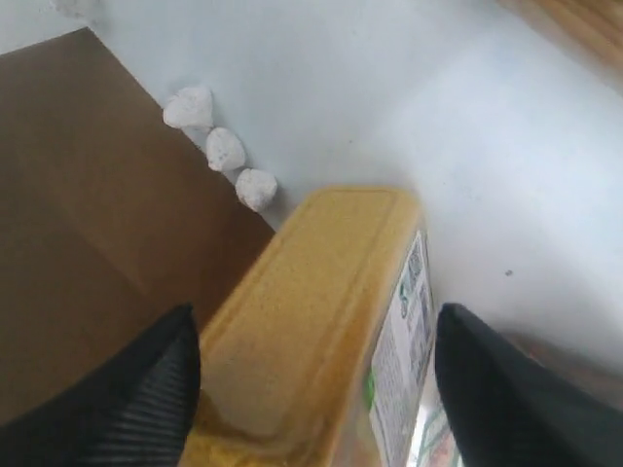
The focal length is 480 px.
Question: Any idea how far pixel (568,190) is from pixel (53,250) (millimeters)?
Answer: About 186 millimeters, straight-line.

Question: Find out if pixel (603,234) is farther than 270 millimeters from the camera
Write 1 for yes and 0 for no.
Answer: 0

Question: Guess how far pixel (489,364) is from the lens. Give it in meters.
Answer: Depth: 0.088 meters.

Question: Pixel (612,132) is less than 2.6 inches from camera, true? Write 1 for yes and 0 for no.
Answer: 0

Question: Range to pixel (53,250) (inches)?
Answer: Pixel (53,250) sits about 6.6 inches away.

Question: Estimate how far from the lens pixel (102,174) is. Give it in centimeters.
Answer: 19.3 centimeters, roughly.

